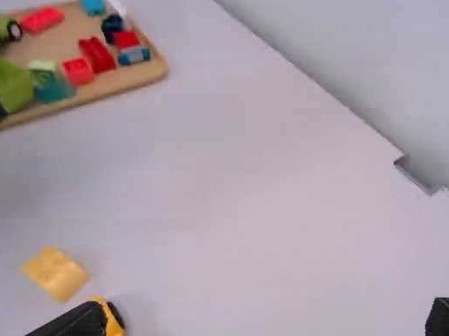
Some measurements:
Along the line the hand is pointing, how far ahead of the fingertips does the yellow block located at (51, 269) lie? Roughly 174 millimeters.
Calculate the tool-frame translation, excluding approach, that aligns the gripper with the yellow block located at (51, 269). 197 millimeters left, then 121 millimeters down.
